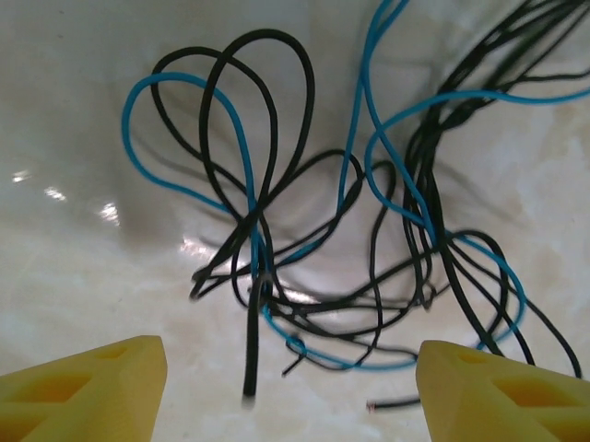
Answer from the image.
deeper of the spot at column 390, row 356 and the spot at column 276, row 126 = spot at column 390, row 356
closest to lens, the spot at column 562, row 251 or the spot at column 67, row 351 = spot at column 67, row 351
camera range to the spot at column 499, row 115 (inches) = 4.9
